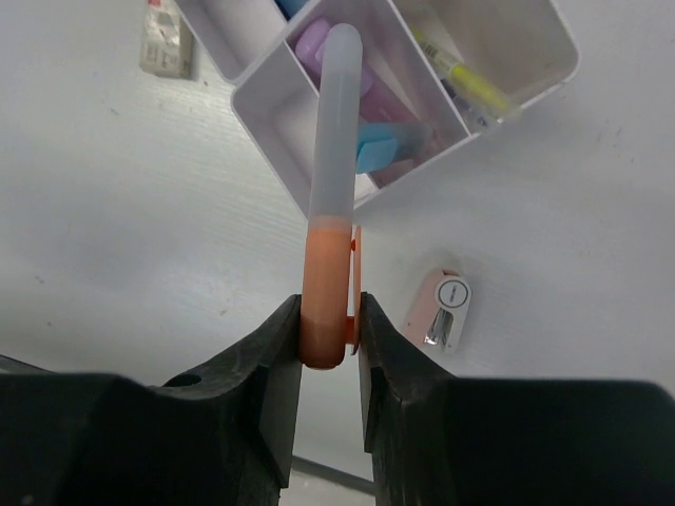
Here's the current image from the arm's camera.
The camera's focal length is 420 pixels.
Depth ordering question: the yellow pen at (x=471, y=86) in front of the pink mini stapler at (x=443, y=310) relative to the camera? Yes
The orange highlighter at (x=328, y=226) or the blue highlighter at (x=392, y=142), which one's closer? The orange highlighter
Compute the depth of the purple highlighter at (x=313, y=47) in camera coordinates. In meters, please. Approximately 0.207m
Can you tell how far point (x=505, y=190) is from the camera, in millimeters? Approximately 302mm
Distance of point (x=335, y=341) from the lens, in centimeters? Approximately 9.8cm
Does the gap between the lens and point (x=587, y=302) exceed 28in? No
